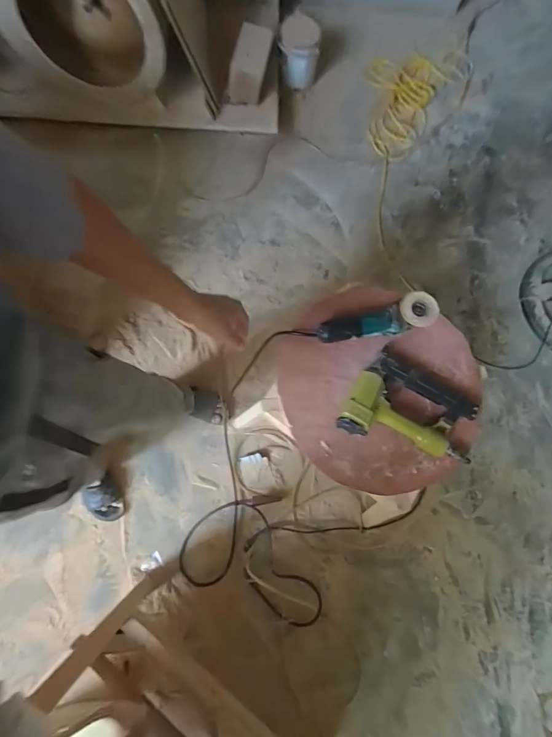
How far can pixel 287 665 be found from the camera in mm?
1095

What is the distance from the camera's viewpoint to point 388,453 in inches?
35.42

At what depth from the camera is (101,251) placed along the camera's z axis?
41.2cm

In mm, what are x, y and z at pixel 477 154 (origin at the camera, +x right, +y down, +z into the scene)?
(872, -926, 1579)

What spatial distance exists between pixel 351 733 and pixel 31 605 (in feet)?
3.430

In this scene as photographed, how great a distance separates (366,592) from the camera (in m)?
1.181

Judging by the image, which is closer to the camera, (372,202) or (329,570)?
(329,570)

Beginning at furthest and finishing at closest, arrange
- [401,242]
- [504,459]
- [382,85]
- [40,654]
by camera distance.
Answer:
[382,85] → [401,242] → [504,459] → [40,654]

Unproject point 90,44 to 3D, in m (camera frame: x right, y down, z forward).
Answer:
(-0.648, -1.132, 1.274)

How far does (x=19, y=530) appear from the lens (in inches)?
45.14

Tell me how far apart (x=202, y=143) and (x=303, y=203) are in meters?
0.497

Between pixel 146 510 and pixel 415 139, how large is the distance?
6.082 feet

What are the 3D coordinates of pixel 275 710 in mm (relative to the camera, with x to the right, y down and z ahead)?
(-3, 985, 1049)

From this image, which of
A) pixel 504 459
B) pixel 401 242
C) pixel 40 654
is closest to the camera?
pixel 40 654

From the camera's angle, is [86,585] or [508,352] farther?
[508,352]

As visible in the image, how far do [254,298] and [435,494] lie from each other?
95.9 cm

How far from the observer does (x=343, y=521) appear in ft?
4.025

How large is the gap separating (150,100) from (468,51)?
142.3 centimetres

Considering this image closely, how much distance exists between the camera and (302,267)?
1457mm

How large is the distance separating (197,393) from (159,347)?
9.55 inches

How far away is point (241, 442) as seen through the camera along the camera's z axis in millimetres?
1262

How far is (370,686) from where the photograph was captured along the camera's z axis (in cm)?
113.6

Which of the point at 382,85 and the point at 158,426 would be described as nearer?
the point at 158,426
